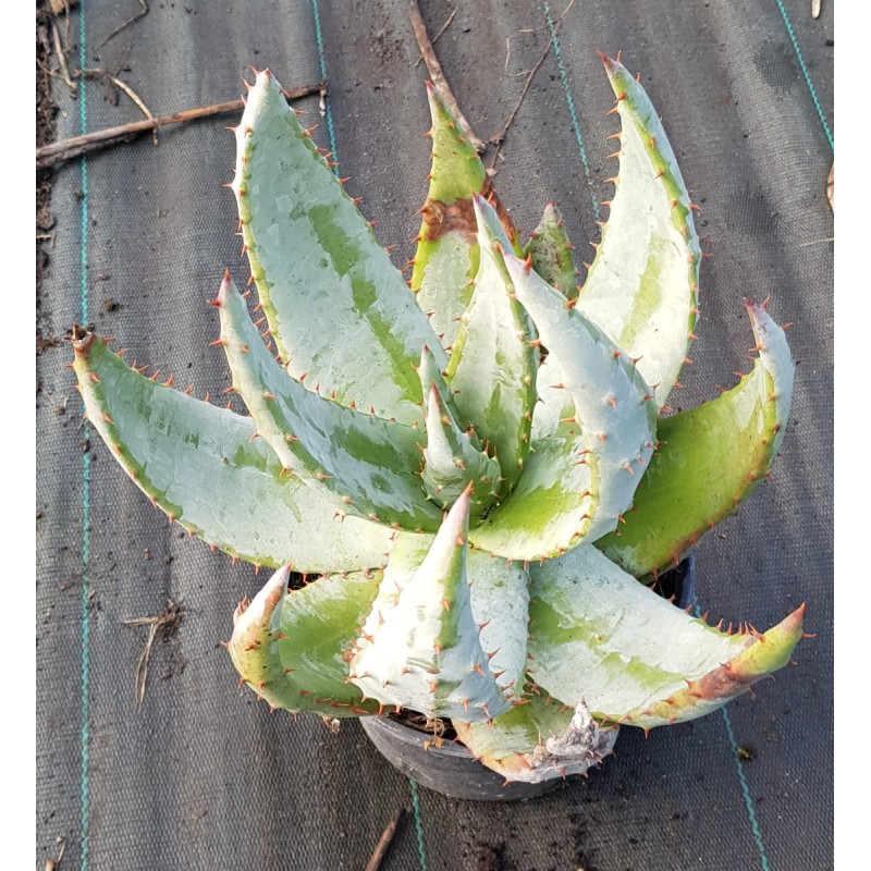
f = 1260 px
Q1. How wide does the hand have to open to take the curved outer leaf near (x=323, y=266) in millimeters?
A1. 48

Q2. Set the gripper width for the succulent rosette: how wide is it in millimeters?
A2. 261

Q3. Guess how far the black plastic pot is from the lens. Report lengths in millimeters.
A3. 564

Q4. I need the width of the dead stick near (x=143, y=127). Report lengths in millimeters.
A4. 7

